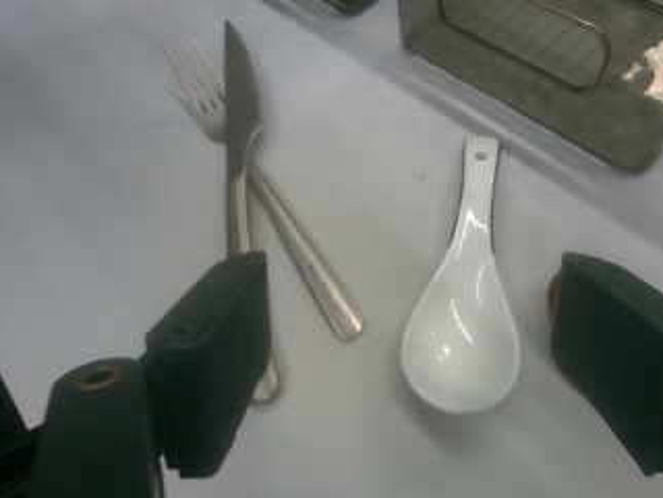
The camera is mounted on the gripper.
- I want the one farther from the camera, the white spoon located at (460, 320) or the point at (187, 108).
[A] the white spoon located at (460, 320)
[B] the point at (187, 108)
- B
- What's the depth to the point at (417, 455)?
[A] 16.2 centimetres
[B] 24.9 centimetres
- A
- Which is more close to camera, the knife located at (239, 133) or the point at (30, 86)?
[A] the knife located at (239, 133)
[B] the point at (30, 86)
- A
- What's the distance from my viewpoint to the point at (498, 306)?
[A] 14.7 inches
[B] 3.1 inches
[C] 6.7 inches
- C
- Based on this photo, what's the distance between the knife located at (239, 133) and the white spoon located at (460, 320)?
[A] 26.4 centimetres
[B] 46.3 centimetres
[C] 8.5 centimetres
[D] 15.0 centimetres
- D
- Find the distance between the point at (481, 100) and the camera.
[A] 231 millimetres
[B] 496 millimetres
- A
